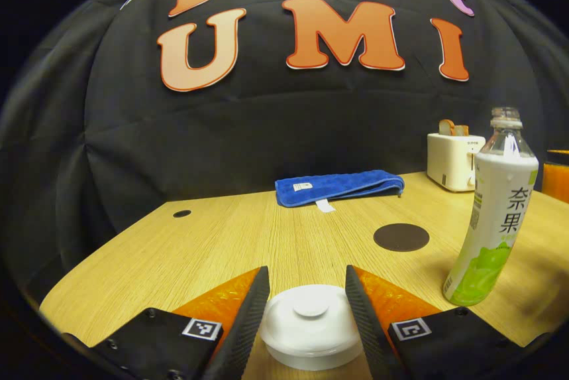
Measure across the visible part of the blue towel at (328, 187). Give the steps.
Physical size ≈ 34.7 cm
Endpoints: (276, 194), (402, 179)
Size in pixels = √((402 - 276)² + (194 - 179)²) = 127 px
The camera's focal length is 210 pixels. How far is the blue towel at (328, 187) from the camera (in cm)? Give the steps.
Depth = focal length × physical size / size in pixels = 210 × 34.7 / 127 = 57.4 cm
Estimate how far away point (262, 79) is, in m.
0.53
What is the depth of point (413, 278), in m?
0.22
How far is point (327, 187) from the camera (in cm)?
57.6
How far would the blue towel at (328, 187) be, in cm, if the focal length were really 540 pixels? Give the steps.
Depth = focal length × physical size / size in pixels = 540 × 34.7 / 127 = 147.5 cm
